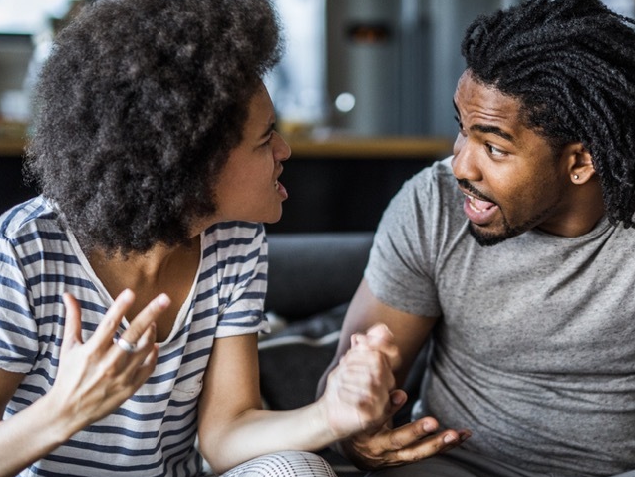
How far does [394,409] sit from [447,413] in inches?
13.2

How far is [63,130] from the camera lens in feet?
4.85

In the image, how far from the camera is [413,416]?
192cm

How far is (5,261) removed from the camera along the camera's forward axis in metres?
1.46

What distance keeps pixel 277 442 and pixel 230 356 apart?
16 cm

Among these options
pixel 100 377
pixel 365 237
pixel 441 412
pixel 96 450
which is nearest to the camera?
pixel 100 377

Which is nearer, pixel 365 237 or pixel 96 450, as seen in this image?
pixel 96 450

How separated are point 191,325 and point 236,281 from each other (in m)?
0.09

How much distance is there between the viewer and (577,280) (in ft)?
5.64

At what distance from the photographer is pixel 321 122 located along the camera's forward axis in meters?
6.34

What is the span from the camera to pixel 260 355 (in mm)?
2238

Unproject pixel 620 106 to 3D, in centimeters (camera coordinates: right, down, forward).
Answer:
(41, -18, 168)

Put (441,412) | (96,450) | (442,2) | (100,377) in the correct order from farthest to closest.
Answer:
(442,2)
(441,412)
(96,450)
(100,377)

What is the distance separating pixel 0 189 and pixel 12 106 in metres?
2.33

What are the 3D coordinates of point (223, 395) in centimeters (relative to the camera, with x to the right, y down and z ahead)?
(-12, 20, 162)

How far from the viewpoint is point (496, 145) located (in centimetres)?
168

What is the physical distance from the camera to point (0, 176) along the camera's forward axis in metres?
4.13

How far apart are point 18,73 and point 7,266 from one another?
5.83 meters

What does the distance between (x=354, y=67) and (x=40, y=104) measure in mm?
5130

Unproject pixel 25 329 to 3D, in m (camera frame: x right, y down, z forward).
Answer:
(-0.34, 0.11, 1.46)

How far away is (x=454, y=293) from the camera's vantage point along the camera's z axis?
69.2 inches

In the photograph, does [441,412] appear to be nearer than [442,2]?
Yes

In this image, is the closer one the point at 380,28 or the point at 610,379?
the point at 610,379
